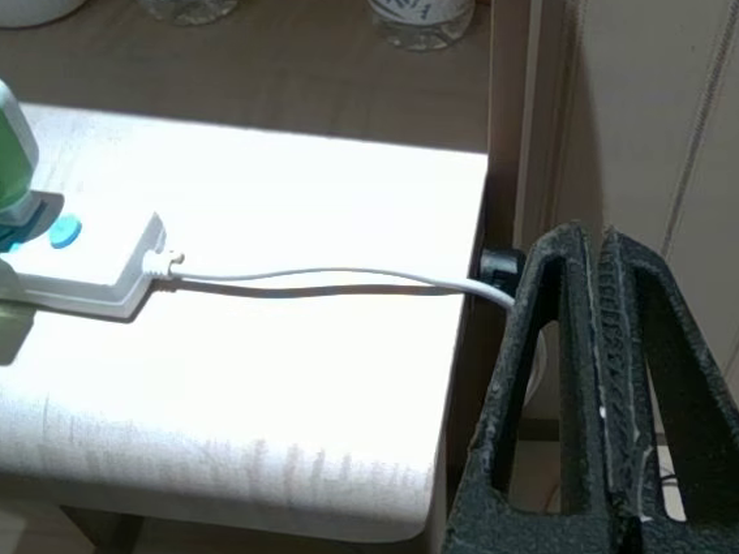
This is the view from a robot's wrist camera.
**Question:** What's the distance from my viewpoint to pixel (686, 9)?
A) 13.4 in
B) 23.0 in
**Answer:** B

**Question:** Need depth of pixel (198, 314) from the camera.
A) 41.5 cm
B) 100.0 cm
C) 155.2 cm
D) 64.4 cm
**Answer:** A

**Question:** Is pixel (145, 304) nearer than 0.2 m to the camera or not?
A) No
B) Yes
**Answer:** A

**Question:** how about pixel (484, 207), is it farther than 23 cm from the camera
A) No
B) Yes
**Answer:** B

